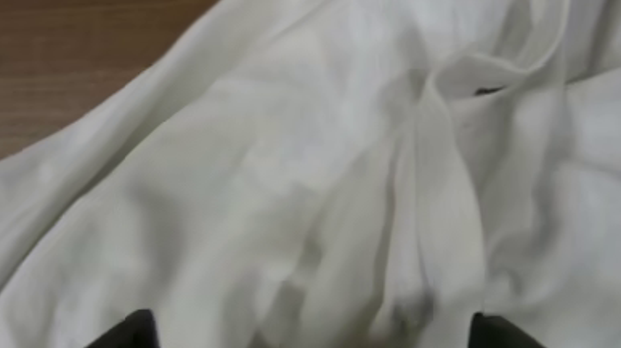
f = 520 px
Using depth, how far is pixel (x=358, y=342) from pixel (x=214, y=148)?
Roughly 77 millimeters.
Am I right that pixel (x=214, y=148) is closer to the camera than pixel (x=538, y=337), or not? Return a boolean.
false
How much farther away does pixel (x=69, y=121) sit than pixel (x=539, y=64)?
Looks like 60 millimeters.
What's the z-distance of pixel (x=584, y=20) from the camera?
Somewhere near 148 millimeters.
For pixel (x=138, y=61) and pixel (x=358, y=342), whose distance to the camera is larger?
That would be pixel (x=138, y=61).
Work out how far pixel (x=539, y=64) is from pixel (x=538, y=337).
About 75 millimeters, straight-line.
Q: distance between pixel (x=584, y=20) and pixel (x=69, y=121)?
185 millimeters
